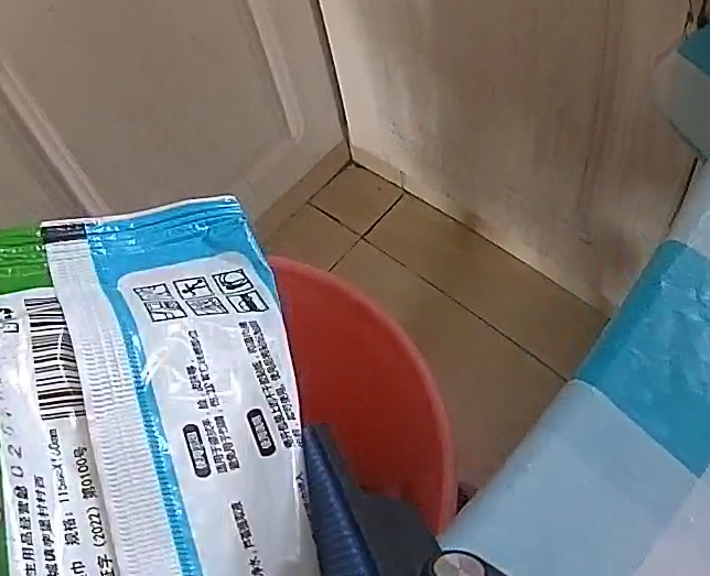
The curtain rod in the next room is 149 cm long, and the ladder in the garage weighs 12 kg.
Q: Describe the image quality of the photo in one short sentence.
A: The picture is somewhat soft and grainy, though the larger printed marks can be made out.
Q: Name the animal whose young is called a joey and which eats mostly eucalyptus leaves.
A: The koala
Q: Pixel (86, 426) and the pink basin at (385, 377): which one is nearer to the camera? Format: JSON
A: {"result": "pixel (86, 426)"}
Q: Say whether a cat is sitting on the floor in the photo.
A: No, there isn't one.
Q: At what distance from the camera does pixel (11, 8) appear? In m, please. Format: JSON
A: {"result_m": 0.43}
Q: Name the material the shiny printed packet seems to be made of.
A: Thin plastic film
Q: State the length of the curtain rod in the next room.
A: 149 cm
